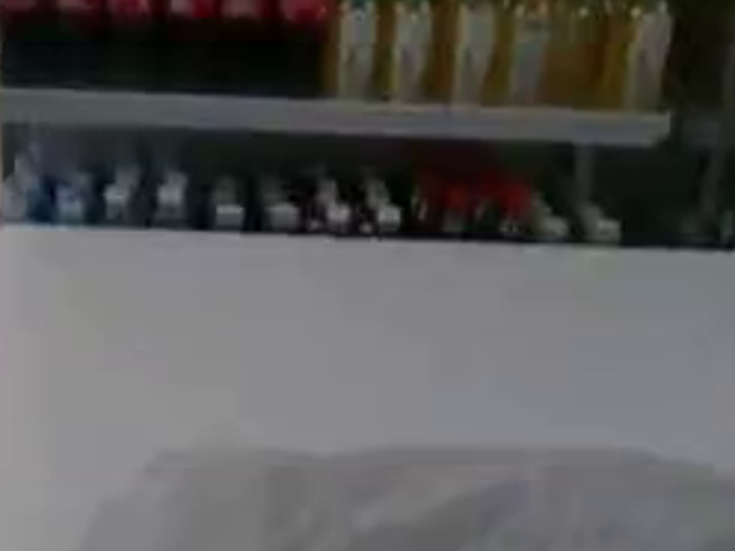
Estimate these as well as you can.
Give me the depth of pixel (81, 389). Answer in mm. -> Pixel (81, 389) sits about 356 mm away.
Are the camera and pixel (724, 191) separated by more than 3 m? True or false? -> False
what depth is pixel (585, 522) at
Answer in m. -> About 0.316 m.
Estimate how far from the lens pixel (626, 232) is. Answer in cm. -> That's 145.9 cm.
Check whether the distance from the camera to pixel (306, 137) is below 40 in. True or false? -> False
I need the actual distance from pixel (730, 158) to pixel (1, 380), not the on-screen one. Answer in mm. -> It comes to 1122 mm.
